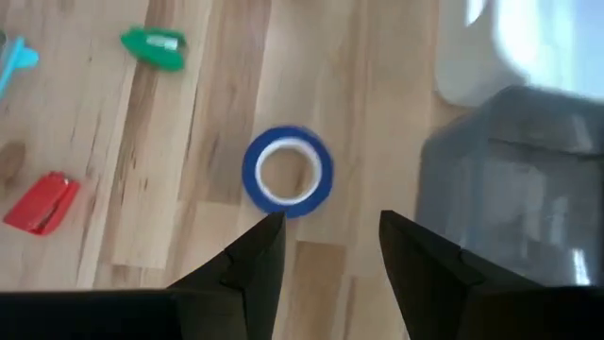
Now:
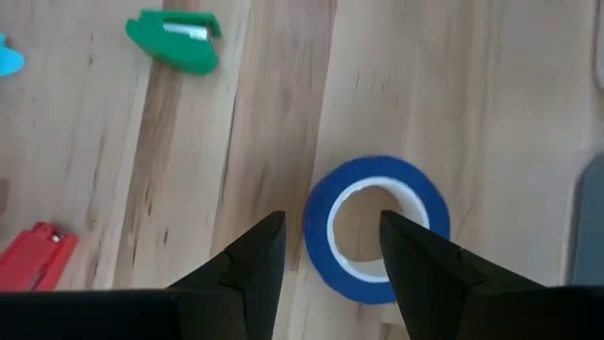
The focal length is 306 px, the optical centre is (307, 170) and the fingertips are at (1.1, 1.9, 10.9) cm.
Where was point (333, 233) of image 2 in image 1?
[259, 173]
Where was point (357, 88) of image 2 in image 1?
[281, 84]
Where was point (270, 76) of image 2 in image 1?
[221, 76]
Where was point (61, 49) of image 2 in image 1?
[67, 50]
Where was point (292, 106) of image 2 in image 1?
[236, 95]
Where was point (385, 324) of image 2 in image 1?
[299, 242]
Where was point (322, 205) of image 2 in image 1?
[253, 155]
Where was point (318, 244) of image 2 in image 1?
[250, 180]
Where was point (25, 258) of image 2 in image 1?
[44, 194]
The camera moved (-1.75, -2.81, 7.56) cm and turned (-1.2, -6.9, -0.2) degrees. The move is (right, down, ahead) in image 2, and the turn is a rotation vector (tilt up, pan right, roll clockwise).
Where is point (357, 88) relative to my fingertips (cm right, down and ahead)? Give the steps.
In image 1: (281, 84)
Lens distortion: small
Corrected for the turn = (281, 84) rotated by (1.2, 6.9, 0.2) degrees = (318, 77)
Disparity in x = 318 - 357 = -39 px
Pixels from centre = 318 - 307 = 11 px
Depth = (focal length * move right - pixels from centre * move ahead) / disparity = (306 * (-1.75) - 11 * 7.56) / (-39) = (-535.5 - 83.16) / (-39) = -618.66 / (-39) = 15.9 cm
Right of the camera = (x - centre x) * depth / focal length = (357 - 307) * 15.9 / 306 = 2.6 cm
Down from the camera = (y - centre y) * depth / focal length = (88 - 170) * 15.9 / 306 = -4.3 cm
From the fingertips = (right, down, depth) - fingertips = (2.6, -4.3, 15.9) - (1.1, 1.9, 10.9) = (1.5, -6.2, 5.0) cm
Between the fingers? no
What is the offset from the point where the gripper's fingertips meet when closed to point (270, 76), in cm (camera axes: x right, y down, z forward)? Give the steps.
In image 1: (221, 76)
Lens distortion: small, but the shift is too small to rely on once the turn is undone
Depth: about 15.3 cm
Right of the camera = (x - centre x) * depth / focal length = (270 - 307) * 15.3 / 306 = -1.9 cm
Down from the camera = (y - centre y) * depth / focal length = (76 - 170) * 15.3 / 306 = -4.7 cm
From the fingertips = (right, down, depth) - fingertips = (-1.9, -4.7, 15.3) - (1.1, 1.9, 10.9) = (-3.0, -6.6, 4.4) cm
Between the fingers? no
